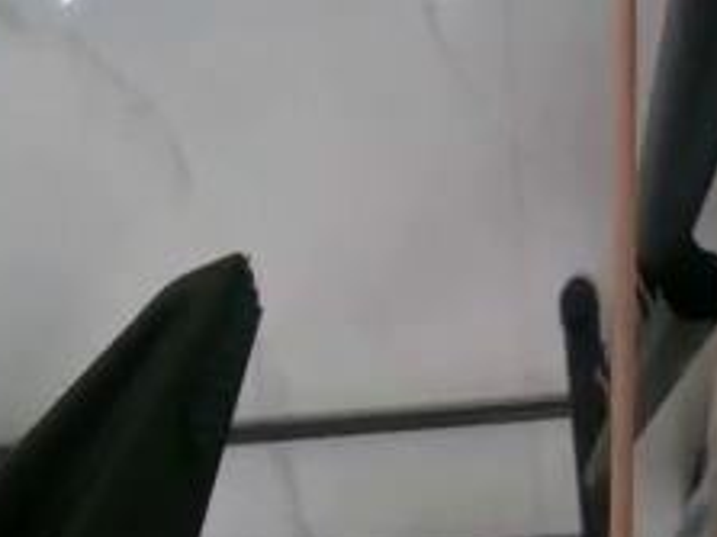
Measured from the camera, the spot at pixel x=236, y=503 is 108.8 cm away.
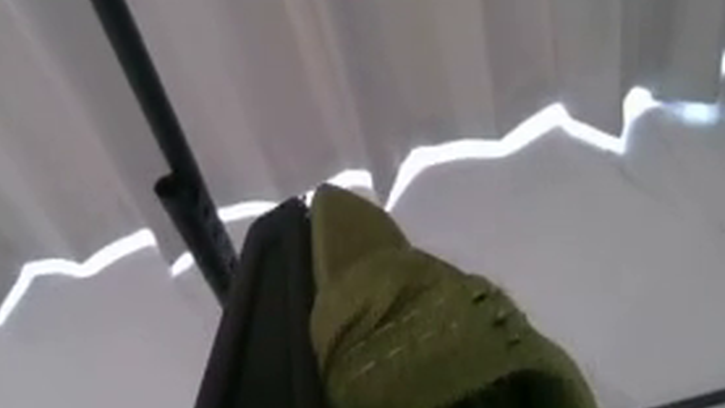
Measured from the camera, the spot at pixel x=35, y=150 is 142.0 cm away.
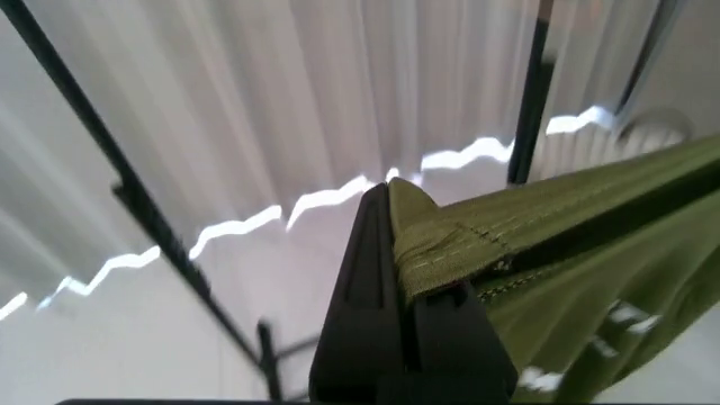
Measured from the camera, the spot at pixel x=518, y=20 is 128.7 cm away.
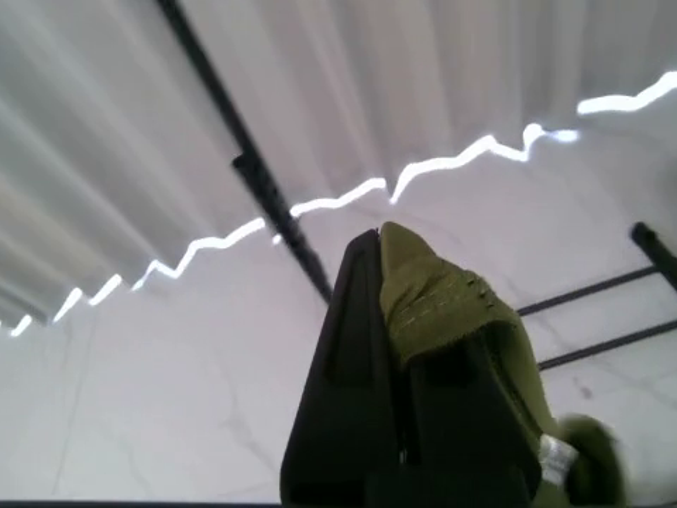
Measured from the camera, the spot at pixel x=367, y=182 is 151.4 cm away.
